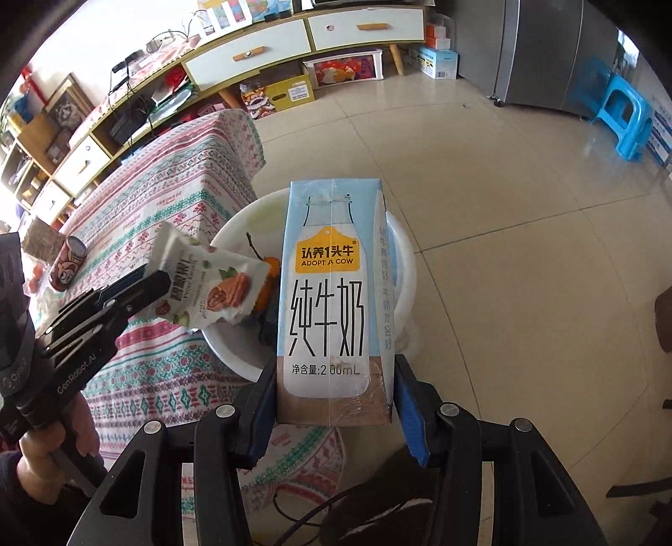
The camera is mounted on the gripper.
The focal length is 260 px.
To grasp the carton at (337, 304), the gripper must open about 0.05 meters.
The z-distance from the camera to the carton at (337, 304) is 0.11 meters.
